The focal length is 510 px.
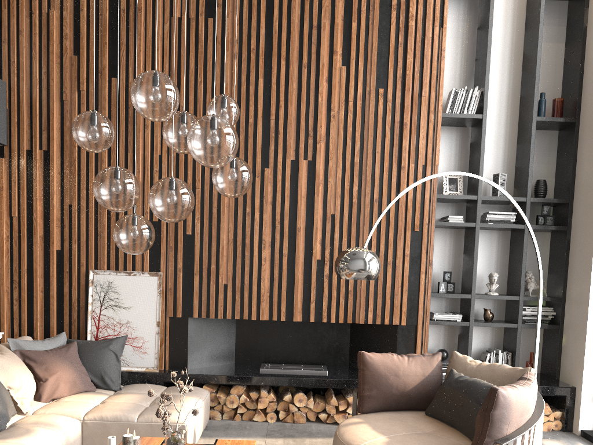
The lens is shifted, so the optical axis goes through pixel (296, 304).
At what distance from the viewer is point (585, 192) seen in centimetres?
502

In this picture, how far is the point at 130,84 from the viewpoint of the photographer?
496cm

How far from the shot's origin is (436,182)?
5053 millimetres

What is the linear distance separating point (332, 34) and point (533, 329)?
3.80 m

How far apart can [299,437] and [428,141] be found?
3.13m

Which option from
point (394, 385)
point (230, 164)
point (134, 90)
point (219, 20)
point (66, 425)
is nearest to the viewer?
point (134, 90)

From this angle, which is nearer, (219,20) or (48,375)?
(48,375)

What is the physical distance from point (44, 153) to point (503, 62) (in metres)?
4.87

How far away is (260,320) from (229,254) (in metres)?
0.90

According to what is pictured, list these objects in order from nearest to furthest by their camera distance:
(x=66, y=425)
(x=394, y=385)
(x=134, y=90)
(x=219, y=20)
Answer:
(x=134, y=90), (x=66, y=425), (x=394, y=385), (x=219, y=20)

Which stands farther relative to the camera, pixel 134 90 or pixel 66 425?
pixel 66 425

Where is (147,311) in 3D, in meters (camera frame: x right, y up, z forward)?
(-1.49, -0.06, 5.09)

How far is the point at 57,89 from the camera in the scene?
4971 millimetres

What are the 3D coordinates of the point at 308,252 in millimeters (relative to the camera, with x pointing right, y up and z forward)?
(120, 526, 5120)

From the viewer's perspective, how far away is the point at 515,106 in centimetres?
549

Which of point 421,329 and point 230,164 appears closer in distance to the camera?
point 230,164

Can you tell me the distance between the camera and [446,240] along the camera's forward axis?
5598 millimetres

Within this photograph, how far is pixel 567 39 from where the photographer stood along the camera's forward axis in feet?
17.7

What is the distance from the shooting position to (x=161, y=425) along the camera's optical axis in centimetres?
390

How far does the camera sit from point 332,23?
16.2 ft

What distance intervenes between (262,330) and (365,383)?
5.93ft

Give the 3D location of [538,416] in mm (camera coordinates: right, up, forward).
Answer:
(1581, -725, 3306)

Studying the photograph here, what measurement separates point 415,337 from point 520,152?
2.29m
